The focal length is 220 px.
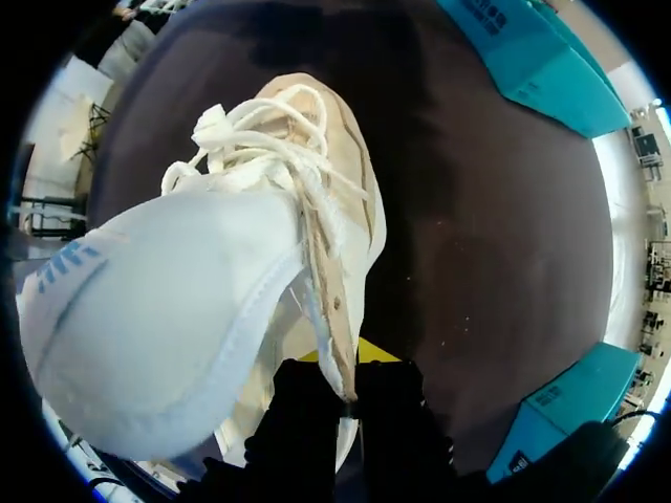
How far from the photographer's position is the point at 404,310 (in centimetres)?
17.8

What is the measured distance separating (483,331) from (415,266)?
103 millimetres

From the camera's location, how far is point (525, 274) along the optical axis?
182mm

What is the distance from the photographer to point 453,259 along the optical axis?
0.584 feet

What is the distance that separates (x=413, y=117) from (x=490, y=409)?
346 millimetres

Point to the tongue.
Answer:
(156, 303)

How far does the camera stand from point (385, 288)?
0.177m

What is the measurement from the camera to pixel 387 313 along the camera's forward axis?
6.99 inches

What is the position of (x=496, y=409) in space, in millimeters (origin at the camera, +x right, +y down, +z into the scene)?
(191, 198, 189)

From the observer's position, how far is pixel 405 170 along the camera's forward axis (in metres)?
0.173

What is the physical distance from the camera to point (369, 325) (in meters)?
0.177

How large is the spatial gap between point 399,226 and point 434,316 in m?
0.084

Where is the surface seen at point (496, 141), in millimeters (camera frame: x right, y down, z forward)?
(158, -125, 175)

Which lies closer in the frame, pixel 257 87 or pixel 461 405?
pixel 257 87

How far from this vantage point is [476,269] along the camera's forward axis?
179 mm

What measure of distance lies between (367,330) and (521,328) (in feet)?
0.594
